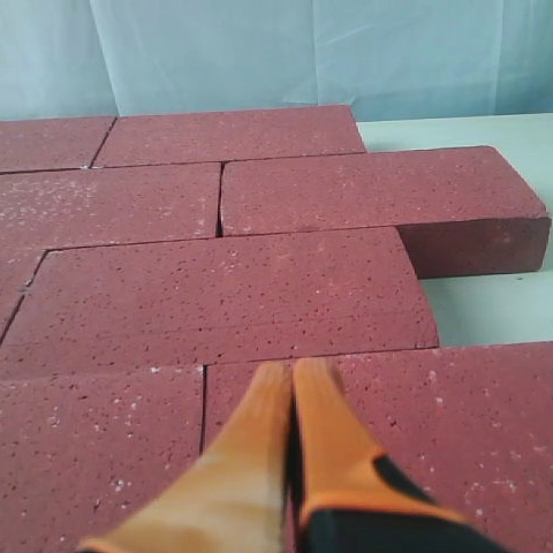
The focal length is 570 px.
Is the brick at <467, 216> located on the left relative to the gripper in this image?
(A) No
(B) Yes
A

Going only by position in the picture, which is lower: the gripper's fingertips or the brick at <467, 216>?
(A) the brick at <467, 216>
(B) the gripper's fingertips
B

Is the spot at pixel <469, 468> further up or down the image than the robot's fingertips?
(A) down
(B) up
A

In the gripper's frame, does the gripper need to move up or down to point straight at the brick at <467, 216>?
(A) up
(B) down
B

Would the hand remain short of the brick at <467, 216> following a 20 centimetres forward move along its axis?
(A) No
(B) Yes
B

